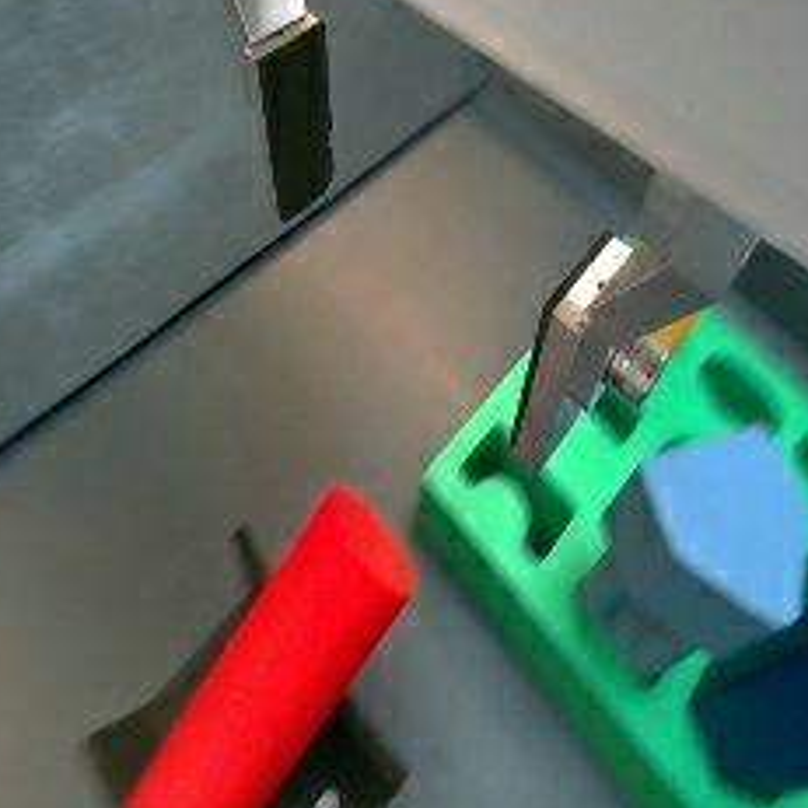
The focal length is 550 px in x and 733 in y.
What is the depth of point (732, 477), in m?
0.22
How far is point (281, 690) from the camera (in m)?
0.22
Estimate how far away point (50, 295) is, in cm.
36.7
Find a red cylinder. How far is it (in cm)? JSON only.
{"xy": [348, 578], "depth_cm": 21.3}
